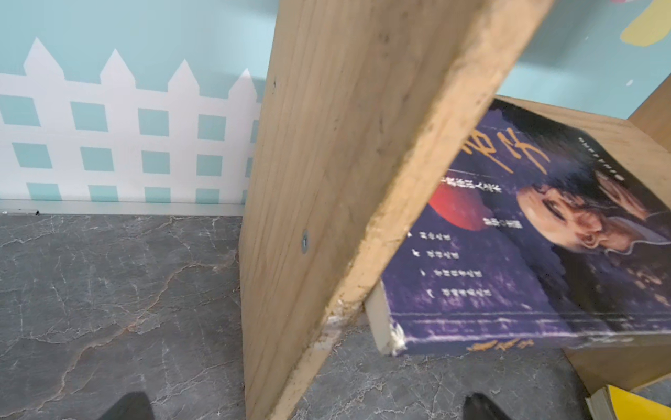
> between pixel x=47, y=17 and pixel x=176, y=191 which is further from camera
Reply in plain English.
That would be pixel x=176, y=191.
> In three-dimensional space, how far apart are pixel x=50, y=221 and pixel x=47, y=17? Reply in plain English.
It's about 7.3 inches.
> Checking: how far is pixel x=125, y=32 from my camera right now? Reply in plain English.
About 11.8 inches.
